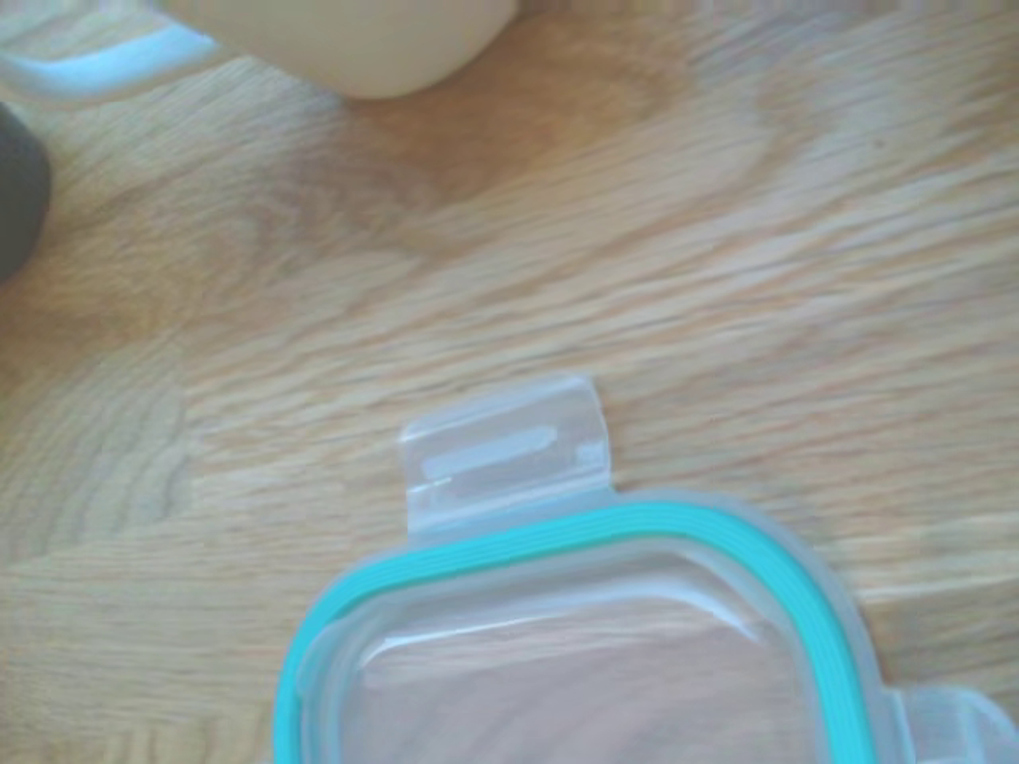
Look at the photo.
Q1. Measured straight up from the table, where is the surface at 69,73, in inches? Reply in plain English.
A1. Its height is 1.9 inches.

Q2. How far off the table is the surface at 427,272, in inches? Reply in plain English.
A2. Its height is 0.0 inches.

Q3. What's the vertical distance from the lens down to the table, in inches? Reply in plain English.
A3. The camera is at 6.9 inches.

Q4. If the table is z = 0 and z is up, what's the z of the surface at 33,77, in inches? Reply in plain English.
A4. It's 2.1 inches up.

